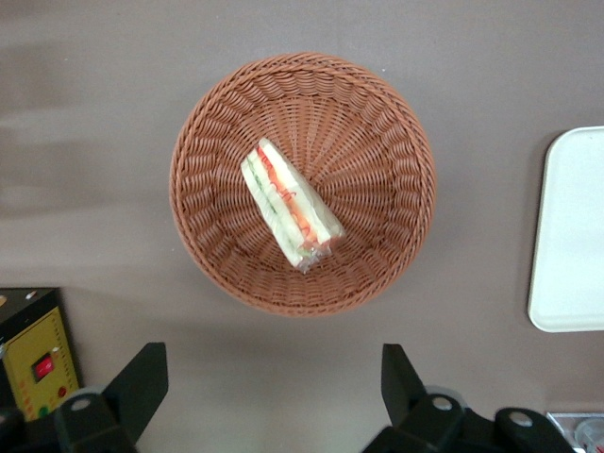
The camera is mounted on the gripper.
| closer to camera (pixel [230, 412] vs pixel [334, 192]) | pixel [334, 192] |
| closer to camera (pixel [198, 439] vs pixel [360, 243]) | pixel [360, 243] |
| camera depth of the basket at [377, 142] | 42.2 cm |
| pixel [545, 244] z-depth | 46.2 cm |
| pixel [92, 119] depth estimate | 43.9 cm |
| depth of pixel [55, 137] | 44.7 cm |
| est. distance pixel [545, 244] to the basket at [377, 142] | 25.5 cm |
